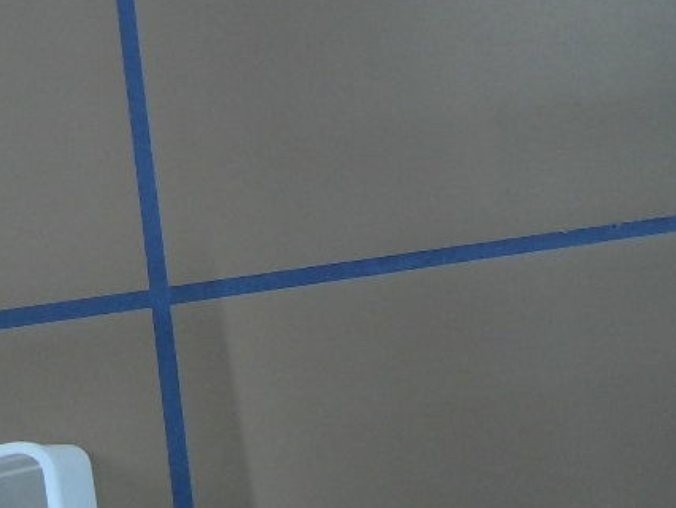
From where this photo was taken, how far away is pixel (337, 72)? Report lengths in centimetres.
approximately 43.1 cm
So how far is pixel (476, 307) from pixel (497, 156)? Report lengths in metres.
approximately 0.090 m
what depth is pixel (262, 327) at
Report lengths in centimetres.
approximately 40.2 cm
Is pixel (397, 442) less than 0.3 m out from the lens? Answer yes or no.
no
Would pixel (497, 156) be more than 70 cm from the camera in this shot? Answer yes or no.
no
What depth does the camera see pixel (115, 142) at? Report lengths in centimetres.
approximately 41.0 cm
